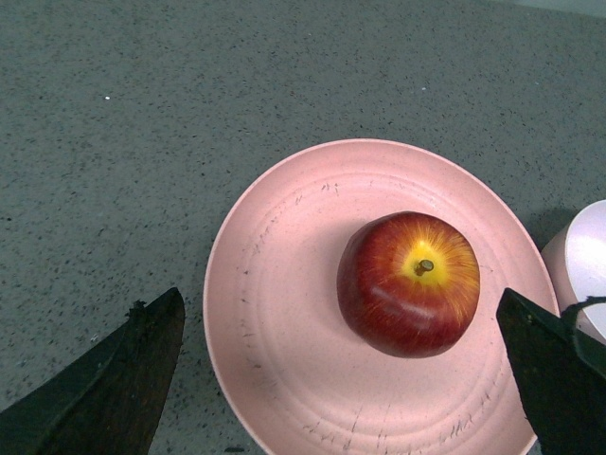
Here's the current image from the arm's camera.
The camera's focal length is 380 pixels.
Which side edge, left or right, would the apple leave the frame through if it took the longest horizontal path out?
left
If the image were mirrored left to right before planning, on which side, left or right, would the apple appear?
left
